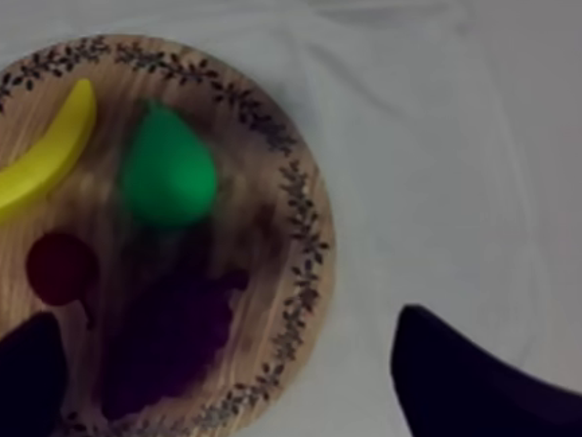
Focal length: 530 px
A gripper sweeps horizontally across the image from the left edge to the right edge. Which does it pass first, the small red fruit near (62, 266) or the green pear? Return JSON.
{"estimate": "the small red fruit"}

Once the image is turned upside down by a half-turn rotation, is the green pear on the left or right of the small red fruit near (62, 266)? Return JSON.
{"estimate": "left"}

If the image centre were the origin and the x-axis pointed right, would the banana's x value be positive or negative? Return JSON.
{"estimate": "negative"}

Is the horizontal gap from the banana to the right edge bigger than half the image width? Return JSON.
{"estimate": "yes"}

